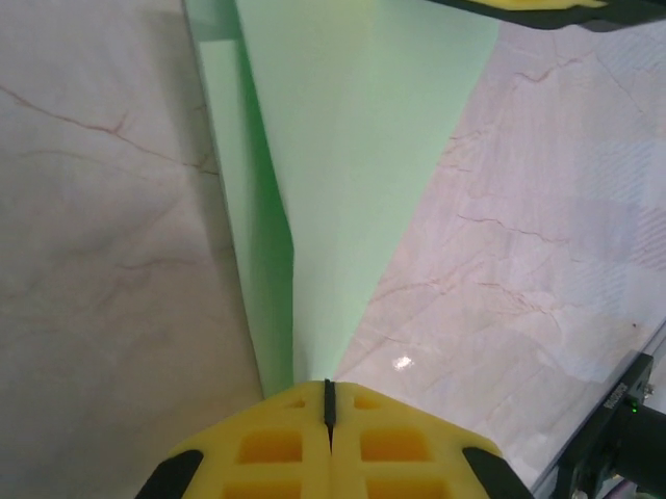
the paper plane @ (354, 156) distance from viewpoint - 9.8cm
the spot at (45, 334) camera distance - 6.3cm
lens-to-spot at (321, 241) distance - 9.7cm
